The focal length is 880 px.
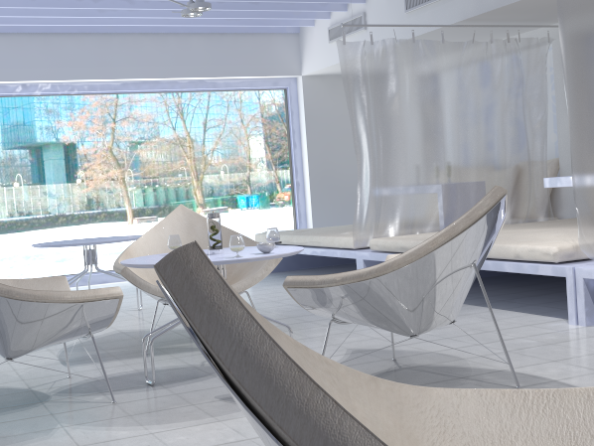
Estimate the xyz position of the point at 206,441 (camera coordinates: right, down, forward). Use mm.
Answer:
(-297, 714, 2864)

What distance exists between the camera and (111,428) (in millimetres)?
3100

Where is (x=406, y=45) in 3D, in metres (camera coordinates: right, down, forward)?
(0.83, -1.35, 6.74)

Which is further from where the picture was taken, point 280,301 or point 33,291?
point 280,301

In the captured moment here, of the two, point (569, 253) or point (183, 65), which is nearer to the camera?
point (569, 253)

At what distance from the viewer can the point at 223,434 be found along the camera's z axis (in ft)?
9.62

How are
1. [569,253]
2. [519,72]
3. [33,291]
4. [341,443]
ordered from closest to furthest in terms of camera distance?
[341,443] < [33,291] < [569,253] < [519,72]

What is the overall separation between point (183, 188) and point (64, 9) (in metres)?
3.48

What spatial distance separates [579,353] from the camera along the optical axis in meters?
3.88

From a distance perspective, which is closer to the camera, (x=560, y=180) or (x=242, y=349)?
(x=242, y=349)

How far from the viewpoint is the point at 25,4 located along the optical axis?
282 inches

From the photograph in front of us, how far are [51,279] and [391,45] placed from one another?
11.6ft

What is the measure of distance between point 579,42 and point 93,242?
3.37 m

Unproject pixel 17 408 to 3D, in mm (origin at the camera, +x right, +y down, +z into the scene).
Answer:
(-1126, 749, 3498)

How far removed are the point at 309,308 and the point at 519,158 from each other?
13.7ft

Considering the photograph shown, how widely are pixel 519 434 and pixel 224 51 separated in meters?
8.14

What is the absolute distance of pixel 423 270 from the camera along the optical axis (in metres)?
3.19

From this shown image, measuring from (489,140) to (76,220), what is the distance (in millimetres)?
5202

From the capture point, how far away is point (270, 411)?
0.68 metres

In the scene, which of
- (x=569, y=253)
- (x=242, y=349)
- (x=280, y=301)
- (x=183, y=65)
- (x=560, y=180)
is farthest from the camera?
(x=183, y=65)

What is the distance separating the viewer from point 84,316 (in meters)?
3.40

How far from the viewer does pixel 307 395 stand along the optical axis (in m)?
0.68

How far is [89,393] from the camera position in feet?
12.1
